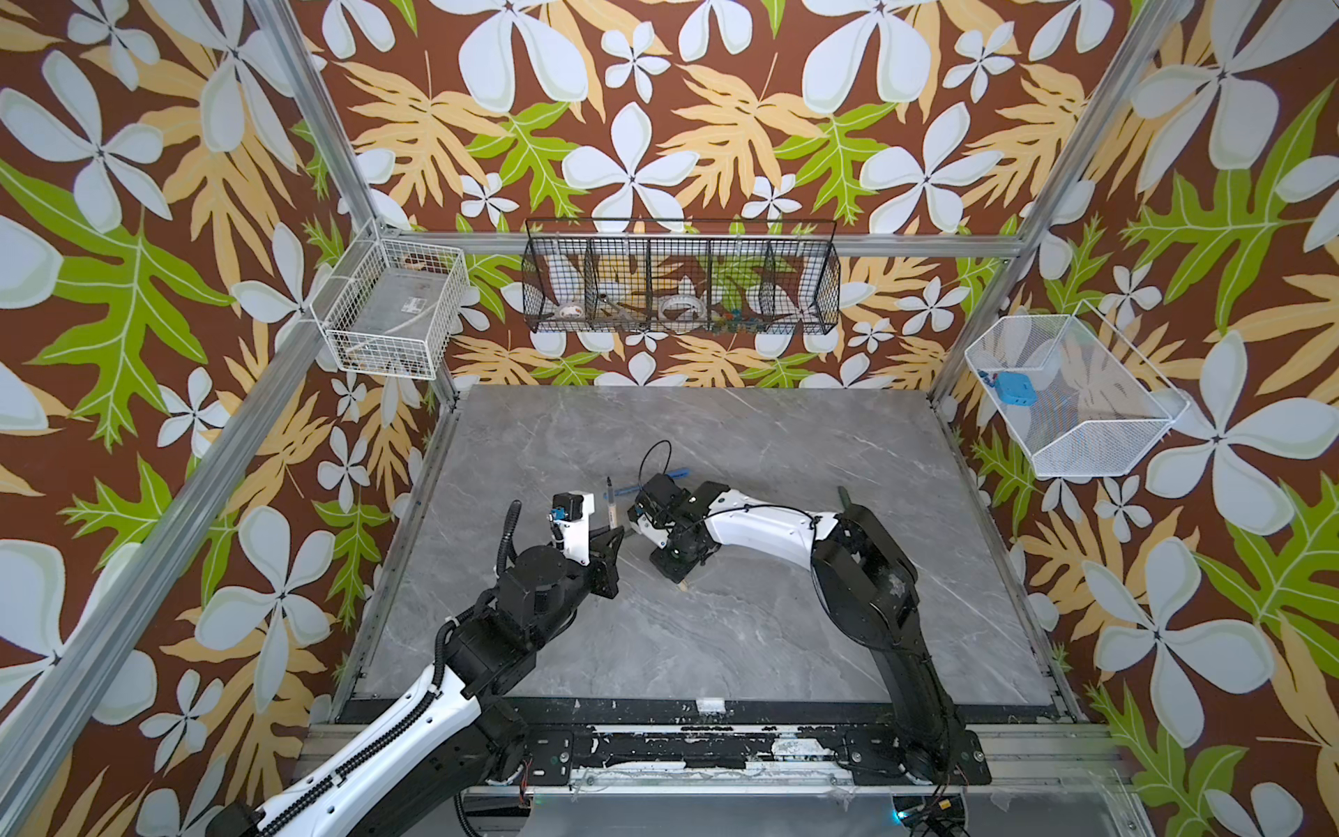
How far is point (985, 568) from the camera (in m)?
0.953
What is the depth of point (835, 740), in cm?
77.6
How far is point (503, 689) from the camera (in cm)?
54.3
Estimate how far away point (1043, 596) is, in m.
0.920
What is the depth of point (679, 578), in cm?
83.9
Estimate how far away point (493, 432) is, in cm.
115.7
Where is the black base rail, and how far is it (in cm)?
(569, 742), 76.6 cm
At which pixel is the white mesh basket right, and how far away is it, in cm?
(1042, 372), 90.3 cm
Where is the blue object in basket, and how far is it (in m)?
(1016, 388), 0.869 m
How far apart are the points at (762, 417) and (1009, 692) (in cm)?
67.7
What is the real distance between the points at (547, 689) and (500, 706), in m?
0.149
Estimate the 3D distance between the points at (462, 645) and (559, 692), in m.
0.330
